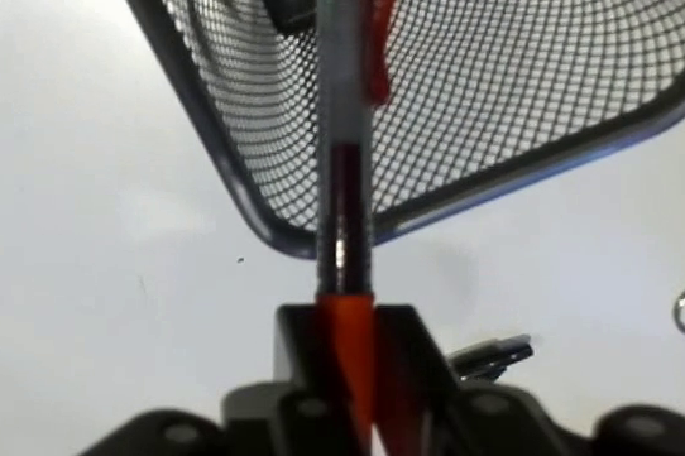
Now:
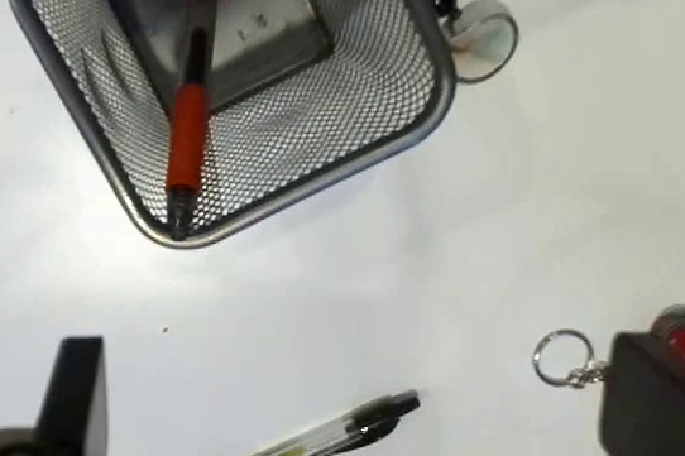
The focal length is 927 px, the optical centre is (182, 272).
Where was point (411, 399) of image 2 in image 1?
[522, 346]
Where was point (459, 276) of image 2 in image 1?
[605, 212]
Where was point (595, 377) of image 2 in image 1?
out of view
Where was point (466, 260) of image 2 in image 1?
[618, 195]
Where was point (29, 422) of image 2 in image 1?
[78, 350]
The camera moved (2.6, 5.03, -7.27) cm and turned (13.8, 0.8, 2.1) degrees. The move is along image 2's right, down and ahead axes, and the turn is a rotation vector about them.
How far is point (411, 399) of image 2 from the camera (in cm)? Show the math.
Same point in image 1: (522, 346)
Lens distortion: small
Corrected for the turn = (522, 346) rotated by (-13.8, -0.8, -2.1) degrees = (530, 565)
Shift in y = 565 - 399 = 166 px
Pixels from centre = 565 - 272 = 293 px
Depth = (focal length * move down - pixels from centre * move ahead) / shift = (927 * 5.03 - 293 * (-7.27)) / 166 = (4662.81 - (-2130.11)) / 166 = 6792.92 / 166 = 40.9 cm
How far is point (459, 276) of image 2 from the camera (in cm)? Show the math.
Same point in image 1: (605, 212)
Lens distortion: small
Corrected for the turn = (605, 212) rotated by (-13.8, -0.8, -2.1) degrees = (596, 421)
Shift in y = 421 - 276 = 145 px
Pixels from centre = 421 - 272 = 149 px
Depth = (focal length * move down - pixels from centre * move ahead) / shift = (927 * 5.03 - 149 * (-7.27)) / 145 = (4662.81 - (-1083.23)) / 145 = 5746.04 / 145 = 39.6 cm
